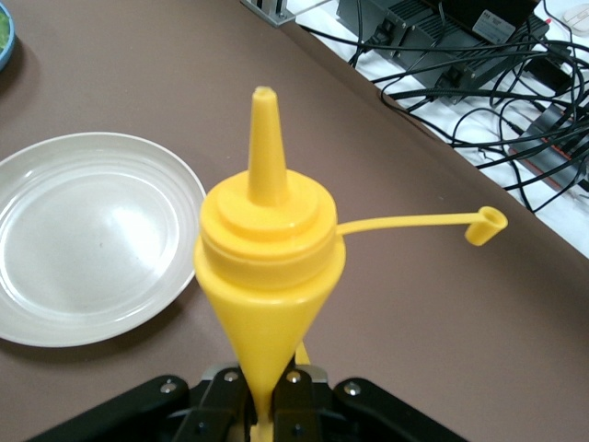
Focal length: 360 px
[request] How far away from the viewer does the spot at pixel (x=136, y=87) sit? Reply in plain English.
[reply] Looking through the camera, the spot at pixel (x=136, y=87) is about 16.2 inches away.
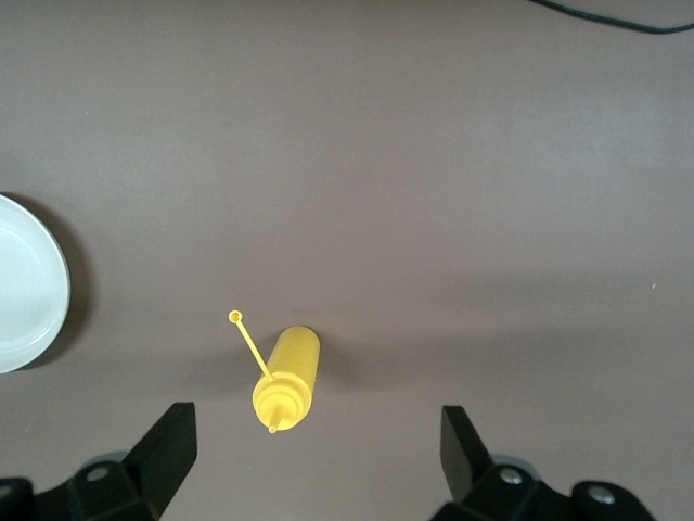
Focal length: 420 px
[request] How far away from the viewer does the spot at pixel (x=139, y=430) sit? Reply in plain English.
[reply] Looking through the camera, the spot at pixel (x=139, y=430) is about 19.0 inches away.
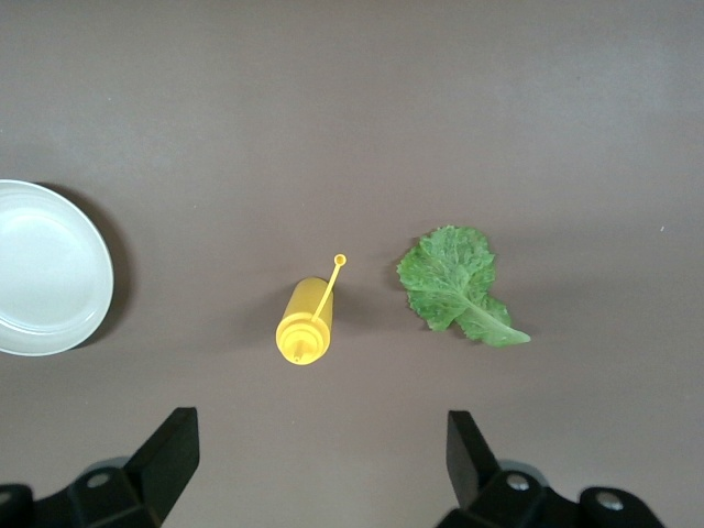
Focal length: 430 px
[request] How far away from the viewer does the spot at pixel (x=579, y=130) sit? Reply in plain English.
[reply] Looking through the camera, the spot at pixel (x=579, y=130) is about 18.9 inches away.
